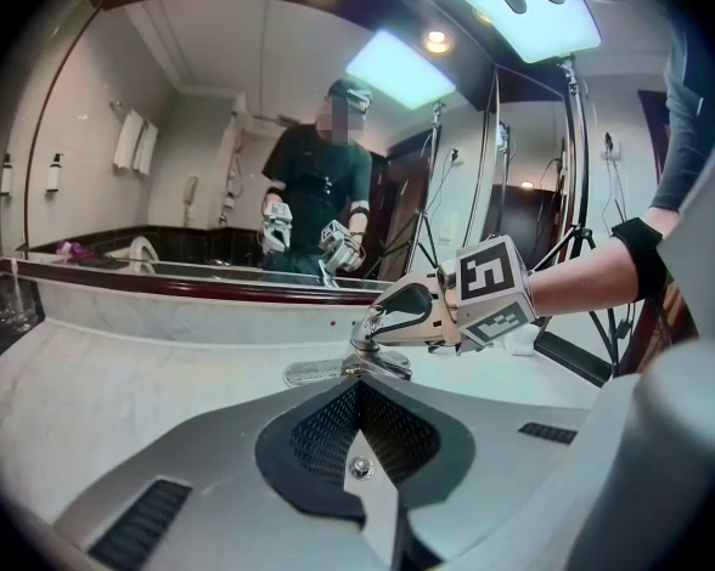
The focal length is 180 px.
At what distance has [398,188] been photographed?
1.610 meters

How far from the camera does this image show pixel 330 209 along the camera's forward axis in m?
0.874

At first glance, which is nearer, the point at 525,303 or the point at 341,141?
the point at 525,303

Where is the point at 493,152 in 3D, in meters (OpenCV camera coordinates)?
(0.719, -0.703, 0.707)

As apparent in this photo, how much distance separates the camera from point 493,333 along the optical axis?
6.10 inches

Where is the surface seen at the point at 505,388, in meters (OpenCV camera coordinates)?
(0.363, 0.255, 0.346)

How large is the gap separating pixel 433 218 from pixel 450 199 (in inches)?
5.79

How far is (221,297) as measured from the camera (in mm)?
277

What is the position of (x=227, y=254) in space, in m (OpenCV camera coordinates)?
(-1.419, -0.337, 1.752)

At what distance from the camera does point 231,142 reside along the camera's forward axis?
1195 millimetres

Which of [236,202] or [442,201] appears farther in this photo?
[236,202]

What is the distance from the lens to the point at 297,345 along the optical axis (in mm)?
370

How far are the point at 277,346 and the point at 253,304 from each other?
0.346 feet

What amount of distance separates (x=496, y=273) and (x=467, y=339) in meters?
0.072

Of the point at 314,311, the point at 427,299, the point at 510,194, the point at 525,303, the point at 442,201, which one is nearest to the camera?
the point at 525,303

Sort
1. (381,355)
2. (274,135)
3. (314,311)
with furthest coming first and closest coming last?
(274,135)
(314,311)
(381,355)

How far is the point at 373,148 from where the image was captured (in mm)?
1549

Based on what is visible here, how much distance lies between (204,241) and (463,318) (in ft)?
6.053

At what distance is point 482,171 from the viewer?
775mm

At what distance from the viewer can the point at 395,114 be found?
129.2cm

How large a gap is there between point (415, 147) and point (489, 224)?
107.4 centimetres

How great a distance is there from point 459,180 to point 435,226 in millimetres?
309

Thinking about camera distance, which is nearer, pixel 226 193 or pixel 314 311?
pixel 314 311
